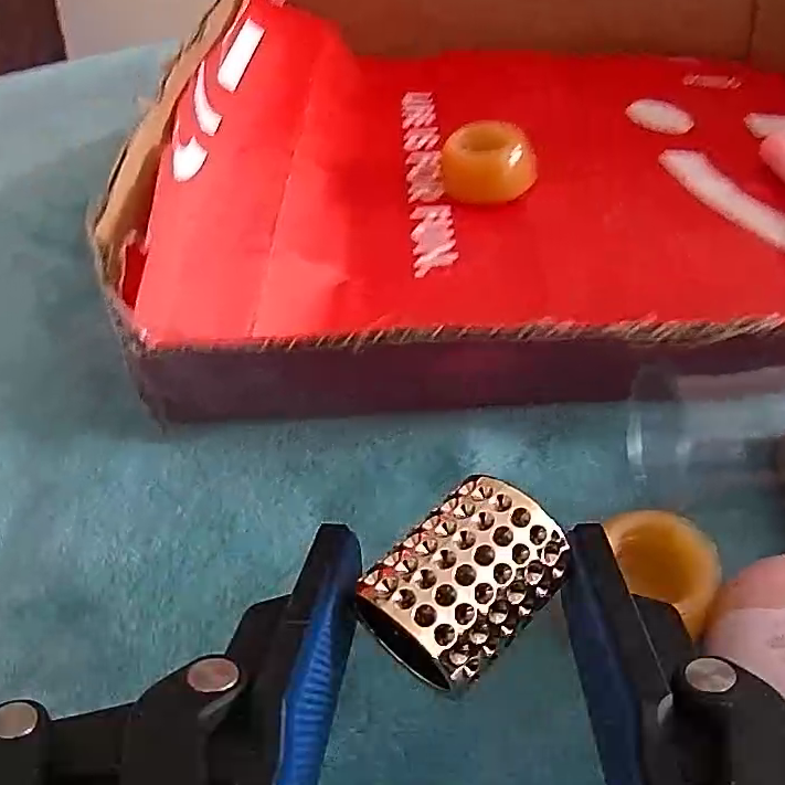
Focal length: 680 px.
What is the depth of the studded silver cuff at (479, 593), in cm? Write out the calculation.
Physical span ≈ 2.3 cm
Opposite edges: (415, 529), (518, 632)
Apparent span = √((518 − 415)² + (632 − 529)²) = 146 px
Distance = focal length × physical span / apparent span = 680 × 2.3 / 146 = 10.7 cm
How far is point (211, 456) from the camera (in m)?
0.172
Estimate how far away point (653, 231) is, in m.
0.239
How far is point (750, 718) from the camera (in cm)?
6.8
